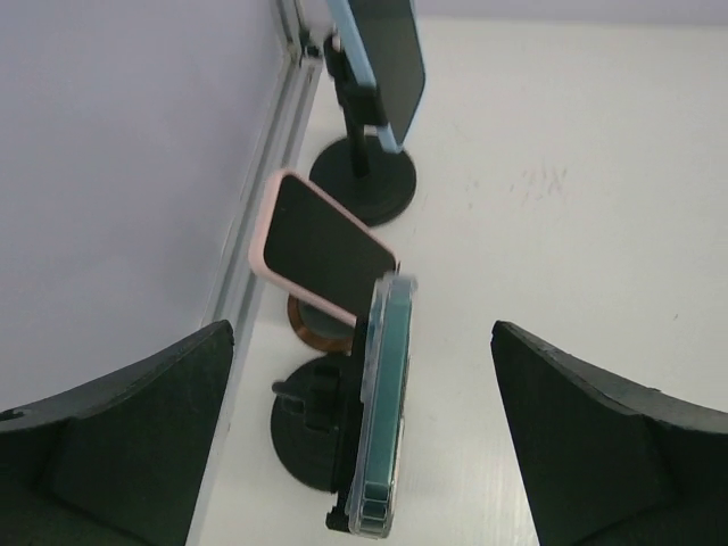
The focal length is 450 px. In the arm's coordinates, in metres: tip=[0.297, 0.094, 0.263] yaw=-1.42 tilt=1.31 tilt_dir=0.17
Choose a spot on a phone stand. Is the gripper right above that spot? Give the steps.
Phone stand: at (372, 181)
Spot straight below the gripper: (384, 423)
Error right in the image ~ -0.009 m
Error up in the image ~ 0.230 m
Image right, in the arm's axes = (cos(yaw), sin(yaw)) = (cos(-1.42), sin(-1.42)) = (0.150, -0.989)
Image up, in the arm's axes = (-sin(yaw), cos(yaw)) = (0.989, 0.150)
Move = error right * image right + error up * image up = -0.009 * (0.150, -0.989) + 0.230 * (0.989, 0.150) = (0.226, 0.043) m
New position = tip + move = (0.297, 0.094) + (0.226, 0.043) = (0.523, 0.137) m
Length of the move = sqrt(0.226**2 + 0.043**2) = 0.230 m
Lined up (within 0.02 m)? 0.230 >= 0.02, so no
